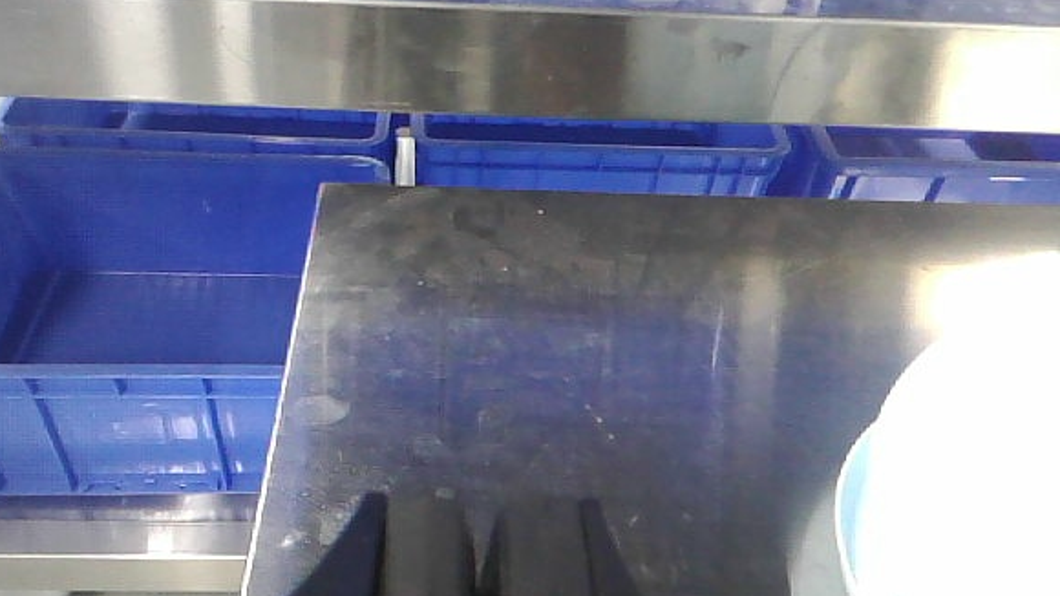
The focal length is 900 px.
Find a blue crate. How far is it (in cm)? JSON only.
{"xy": [95, 302], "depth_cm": 97.7}
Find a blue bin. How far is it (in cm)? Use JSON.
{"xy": [22, 119], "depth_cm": 95.0}
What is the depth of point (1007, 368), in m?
0.334
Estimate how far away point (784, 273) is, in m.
0.455
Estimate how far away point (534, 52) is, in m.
0.436
